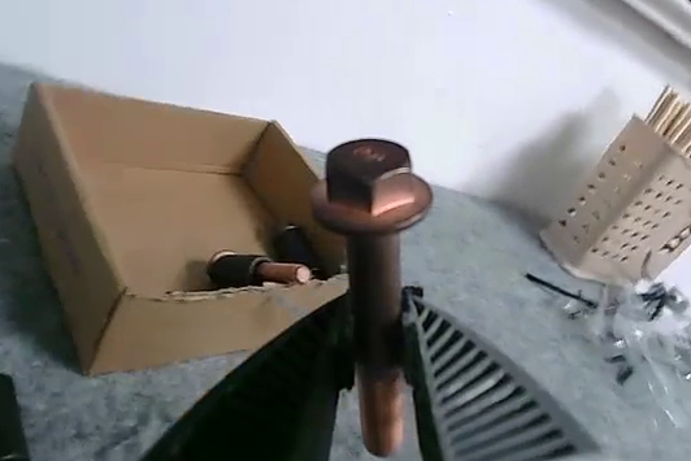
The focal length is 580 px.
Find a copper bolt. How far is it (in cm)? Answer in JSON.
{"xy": [374, 216], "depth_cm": 10.8}
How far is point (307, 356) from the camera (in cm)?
11.3
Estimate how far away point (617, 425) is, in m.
0.42
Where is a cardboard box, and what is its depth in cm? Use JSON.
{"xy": [68, 225], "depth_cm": 25.2}
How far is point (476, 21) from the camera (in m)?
0.51
